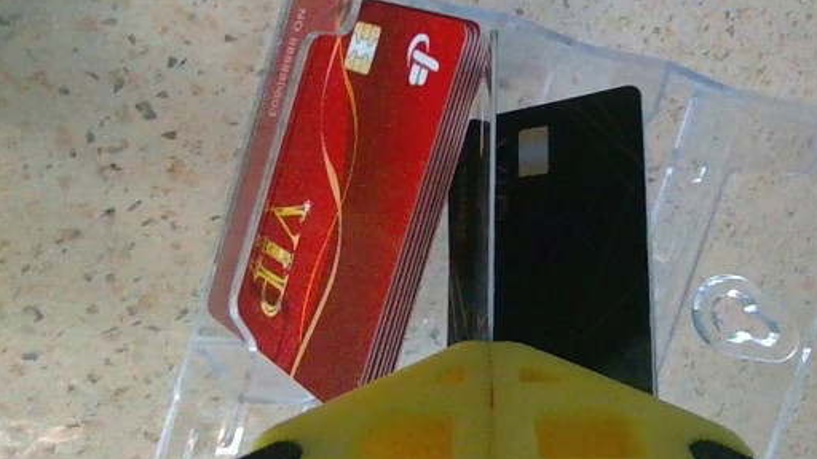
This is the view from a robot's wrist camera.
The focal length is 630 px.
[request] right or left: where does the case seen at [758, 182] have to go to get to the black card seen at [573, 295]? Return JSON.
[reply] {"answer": "left"}
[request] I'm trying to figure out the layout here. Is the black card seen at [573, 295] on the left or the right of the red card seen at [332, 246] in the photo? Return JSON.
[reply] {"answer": "right"}
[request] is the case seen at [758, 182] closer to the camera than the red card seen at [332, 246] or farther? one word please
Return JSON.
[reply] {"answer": "farther"}
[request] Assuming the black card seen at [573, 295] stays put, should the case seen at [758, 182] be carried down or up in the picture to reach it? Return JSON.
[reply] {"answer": "down"}
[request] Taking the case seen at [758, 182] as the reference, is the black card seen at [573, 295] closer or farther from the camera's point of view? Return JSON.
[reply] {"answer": "closer"}
